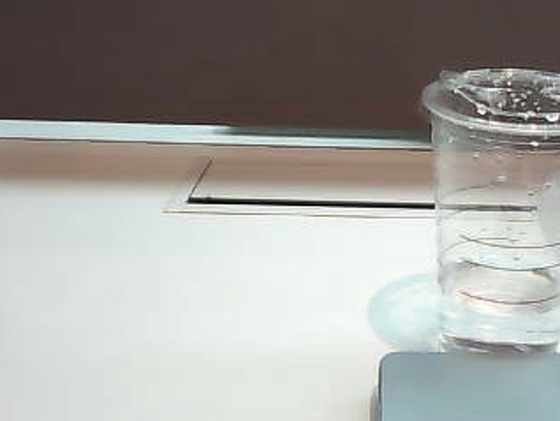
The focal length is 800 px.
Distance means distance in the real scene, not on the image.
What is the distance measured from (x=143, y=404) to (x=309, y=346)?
9.2 centimetres

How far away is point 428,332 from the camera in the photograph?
449 millimetres

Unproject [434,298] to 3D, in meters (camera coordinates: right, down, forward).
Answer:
(0.094, 0.054, 0.483)

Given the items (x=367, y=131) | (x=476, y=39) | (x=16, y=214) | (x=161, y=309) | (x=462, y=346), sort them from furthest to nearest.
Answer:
1. (x=367, y=131)
2. (x=476, y=39)
3. (x=16, y=214)
4. (x=161, y=309)
5. (x=462, y=346)

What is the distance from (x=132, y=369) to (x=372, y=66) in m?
0.370

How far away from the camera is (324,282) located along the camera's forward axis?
0.508 m

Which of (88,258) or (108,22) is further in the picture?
(108,22)

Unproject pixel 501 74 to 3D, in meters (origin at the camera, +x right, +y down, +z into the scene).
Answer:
(0.110, -0.068, 0.389)

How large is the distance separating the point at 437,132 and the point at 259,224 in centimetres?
24.4

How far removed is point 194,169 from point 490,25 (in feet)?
0.919

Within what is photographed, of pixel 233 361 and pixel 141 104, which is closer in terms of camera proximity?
pixel 233 361

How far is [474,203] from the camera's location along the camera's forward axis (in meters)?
0.366

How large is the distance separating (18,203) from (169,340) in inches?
9.44

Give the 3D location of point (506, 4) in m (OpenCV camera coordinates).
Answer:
(0.189, -0.174, 0.654)

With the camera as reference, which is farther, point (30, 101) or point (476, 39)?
point (30, 101)

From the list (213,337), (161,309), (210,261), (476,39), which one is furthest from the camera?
(476,39)

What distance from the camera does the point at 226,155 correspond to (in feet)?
2.377

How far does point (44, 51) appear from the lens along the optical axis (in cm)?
73.1

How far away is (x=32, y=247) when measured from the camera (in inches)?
22.44

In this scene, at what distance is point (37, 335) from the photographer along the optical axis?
1.531 ft

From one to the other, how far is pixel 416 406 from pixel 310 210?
27.0 cm

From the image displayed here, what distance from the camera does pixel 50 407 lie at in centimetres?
40.6

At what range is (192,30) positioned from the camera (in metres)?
0.704
